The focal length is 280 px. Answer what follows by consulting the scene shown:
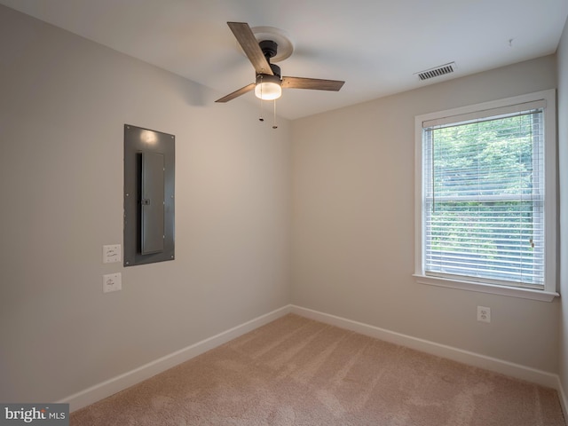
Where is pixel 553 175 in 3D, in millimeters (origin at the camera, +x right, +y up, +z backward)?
(1977, 277, -2090)

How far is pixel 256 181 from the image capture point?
3.24m

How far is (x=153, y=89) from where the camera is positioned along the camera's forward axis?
91.0 inches

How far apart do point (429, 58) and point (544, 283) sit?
1.92m

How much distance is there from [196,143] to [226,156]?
364 millimetres

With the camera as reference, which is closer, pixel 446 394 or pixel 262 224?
pixel 446 394

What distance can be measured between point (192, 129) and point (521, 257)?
2.94 meters

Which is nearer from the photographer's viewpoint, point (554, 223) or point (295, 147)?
point (554, 223)

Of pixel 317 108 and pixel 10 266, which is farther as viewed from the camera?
pixel 317 108

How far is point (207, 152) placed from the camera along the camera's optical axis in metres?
2.71

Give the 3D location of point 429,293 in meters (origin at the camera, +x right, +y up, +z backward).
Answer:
(1.37, -0.75, -2.66)

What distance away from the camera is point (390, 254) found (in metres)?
2.89

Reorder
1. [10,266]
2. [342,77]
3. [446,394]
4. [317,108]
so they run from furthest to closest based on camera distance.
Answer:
[317,108]
[342,77]
[446,394]
[10,266]

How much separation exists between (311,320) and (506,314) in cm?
193

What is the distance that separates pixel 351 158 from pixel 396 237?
3.21ft

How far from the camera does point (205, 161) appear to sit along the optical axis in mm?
2697

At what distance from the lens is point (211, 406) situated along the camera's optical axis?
1923 mm

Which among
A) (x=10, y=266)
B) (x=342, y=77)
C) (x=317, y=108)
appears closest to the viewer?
(x=10, y=266)

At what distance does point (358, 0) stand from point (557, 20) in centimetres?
129

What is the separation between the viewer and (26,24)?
5.60 feet

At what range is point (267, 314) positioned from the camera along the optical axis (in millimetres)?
3369

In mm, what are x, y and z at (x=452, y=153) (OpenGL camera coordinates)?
(1513, 539, -2561)

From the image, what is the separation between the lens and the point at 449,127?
2.58 meters
